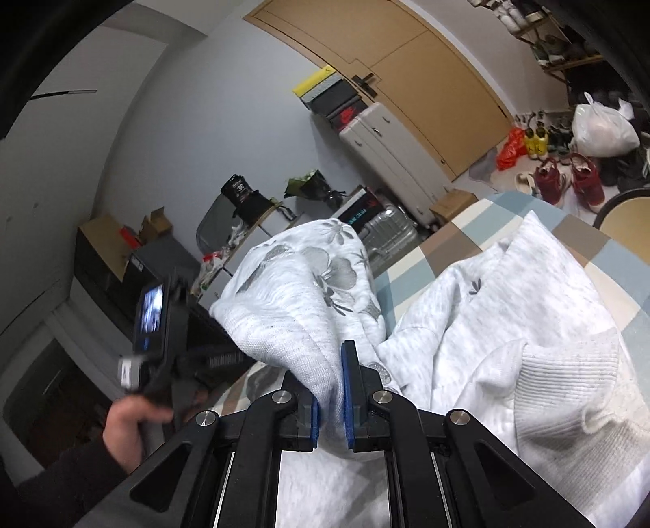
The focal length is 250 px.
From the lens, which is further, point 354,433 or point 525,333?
point 525,333

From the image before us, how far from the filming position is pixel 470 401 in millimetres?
107

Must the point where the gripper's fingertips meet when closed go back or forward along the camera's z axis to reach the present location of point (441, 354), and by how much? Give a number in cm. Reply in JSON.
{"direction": "forward", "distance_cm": 2.5}

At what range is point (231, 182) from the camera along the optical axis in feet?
4.168

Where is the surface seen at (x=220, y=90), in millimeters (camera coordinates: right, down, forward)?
(-839, -1430, 1320)

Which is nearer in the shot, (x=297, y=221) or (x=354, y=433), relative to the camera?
(x=354, y=433)

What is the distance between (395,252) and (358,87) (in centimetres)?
120.5

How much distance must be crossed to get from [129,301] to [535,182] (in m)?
2.926

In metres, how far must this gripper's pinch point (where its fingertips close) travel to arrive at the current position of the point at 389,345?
0.056

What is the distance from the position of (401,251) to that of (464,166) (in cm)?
103.9

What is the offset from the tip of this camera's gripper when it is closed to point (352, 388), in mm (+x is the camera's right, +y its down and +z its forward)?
(6, 2, -45)

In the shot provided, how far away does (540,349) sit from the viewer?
9.0 cm

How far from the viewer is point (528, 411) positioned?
0.082 meters

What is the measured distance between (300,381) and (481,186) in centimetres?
149.1

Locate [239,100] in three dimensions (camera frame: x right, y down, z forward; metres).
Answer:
(-0.674, -1.315, 1.368)

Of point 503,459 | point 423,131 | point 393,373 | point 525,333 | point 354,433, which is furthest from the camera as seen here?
point 423,131

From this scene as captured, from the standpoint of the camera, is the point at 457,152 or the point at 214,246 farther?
the point at 214,246

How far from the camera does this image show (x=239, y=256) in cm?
142.6

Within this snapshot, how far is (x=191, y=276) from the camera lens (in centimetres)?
178.8

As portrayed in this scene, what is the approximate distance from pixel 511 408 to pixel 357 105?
1.395m

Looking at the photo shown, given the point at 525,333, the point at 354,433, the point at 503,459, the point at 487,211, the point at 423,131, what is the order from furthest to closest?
1. the point at 423,131
2. the point at 487,211
3. the point at 525,333
4. the point at 354,433
5. the point at 503,459

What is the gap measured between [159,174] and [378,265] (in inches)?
76.59

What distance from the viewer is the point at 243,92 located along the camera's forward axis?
1.338 metres

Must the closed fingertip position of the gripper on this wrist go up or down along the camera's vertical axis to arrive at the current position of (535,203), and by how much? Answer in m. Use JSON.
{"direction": "up", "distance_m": 0.130}

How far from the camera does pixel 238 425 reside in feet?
0.215

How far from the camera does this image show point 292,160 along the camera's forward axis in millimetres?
1575

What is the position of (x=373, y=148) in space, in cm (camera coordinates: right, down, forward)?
(19.6, -63.7, 106.5)
